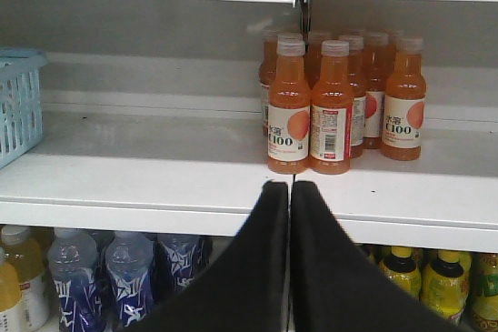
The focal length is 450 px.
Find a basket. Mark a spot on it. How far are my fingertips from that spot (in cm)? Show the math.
Where the fingertips would meet: at (288, 215), depth ≈ 12.0 cm
Basket: at (21, 115), depth ≈ 68.7 cm
Forward = object depth - fingertip depth = 68.7 - 12.0 = 56.7 cm
Right of the fingertips ≈ -40.3 cm
Down from the fingertips ≈ -1.1 cm
Distance = √(forward² + right² + down²) = √(56.7² + (-40.3)² + (-1.1)²) = 69.6 cm
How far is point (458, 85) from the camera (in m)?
0.849
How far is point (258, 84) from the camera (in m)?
0.875
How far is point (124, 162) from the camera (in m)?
0.694
